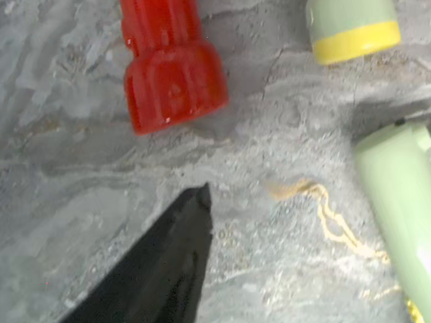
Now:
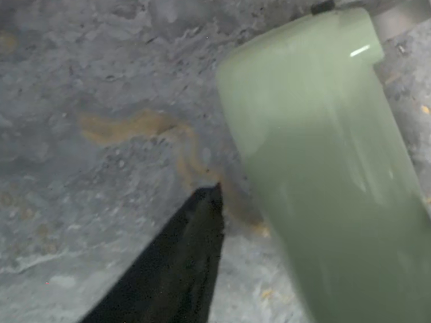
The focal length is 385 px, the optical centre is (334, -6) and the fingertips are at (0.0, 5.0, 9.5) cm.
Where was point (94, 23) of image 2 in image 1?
[277, 130]
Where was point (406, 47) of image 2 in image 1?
out of view
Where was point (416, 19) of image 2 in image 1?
out of view
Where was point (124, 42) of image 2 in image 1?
[292, 140]
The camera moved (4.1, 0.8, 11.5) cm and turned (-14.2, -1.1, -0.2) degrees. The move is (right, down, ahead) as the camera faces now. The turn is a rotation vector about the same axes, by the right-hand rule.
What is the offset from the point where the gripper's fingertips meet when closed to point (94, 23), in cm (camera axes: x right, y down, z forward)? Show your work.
In image 1: (277, 130)
Lens distortion: small
With the camera's turn undone = (277, 130) rotated by (14.2, 1.1, 0.2) degrees = (287, 29)
Disparity in x = 287 - 94 = 193 px
Pixels from centre = 287 - 334 = -47 px
Depth = (focal length · move right - pixels from centre · move ahead) / disparity = (385 · 4.1 - (-47) · 11.5) / 193 = (1578.5 - (-540.5)) / 193 = 2119 / 193 = 11.0 cm
Right of the camera = (x - centre x) · depth / focal length = (94 - 334) · 11.0 / 385 = -6.9 cm
Down from the camera = (y - centre y) · depth / focal length = (23 - (-6)) · 11.0 / 385 = 0.8 cm
Offset = (right, down, depth) - fingertips = (-6.9, 0.8, 11.0) - (0.0, 5.0, 9.5) = (-6.9, -4.2, 1.5) cm
Between the fingers? no
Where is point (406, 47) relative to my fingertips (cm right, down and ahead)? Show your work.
In image 1: out of view, so can't triangulate
Estimated depth ≈ 11.1 cm
Right of the camera = (x - centre x) · depth / focal length = (406 - 334) · 11.1 / 385 = 2.1 cm
Down from the camera = (y - centre y) · depth / focal length = (47 - (-6)) · 11.1 / 385 = 1.5 cm
Offset = (right, down, depth) - fingertips = (2.1, 1.5, 11.1) - (0.0, 5.0, 9.5) = (2.1, -3.5, 1.6) cm
Between the fingers? no
